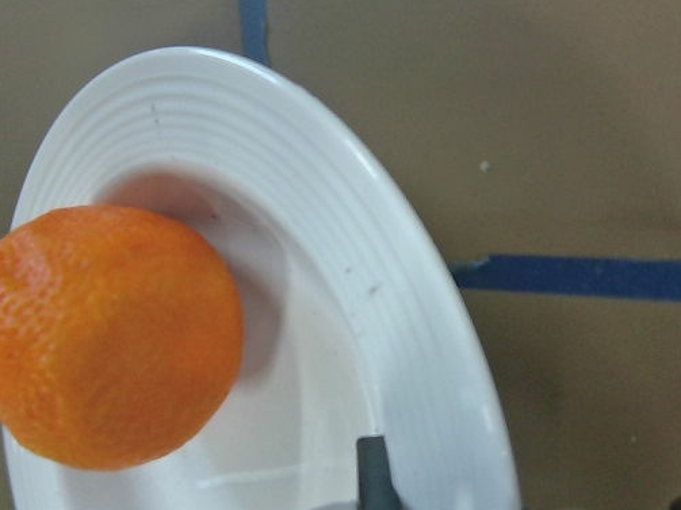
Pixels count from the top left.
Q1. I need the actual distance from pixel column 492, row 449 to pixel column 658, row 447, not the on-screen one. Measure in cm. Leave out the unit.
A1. 7.4

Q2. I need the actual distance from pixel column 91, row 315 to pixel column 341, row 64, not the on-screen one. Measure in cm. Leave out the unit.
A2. 9.6

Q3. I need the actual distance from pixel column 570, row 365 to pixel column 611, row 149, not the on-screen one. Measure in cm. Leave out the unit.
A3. 5.6

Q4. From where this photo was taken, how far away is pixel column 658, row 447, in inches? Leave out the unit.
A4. 6.1

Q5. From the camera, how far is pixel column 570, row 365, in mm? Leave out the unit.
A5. 162

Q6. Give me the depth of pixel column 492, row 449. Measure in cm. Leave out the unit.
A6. 10.5

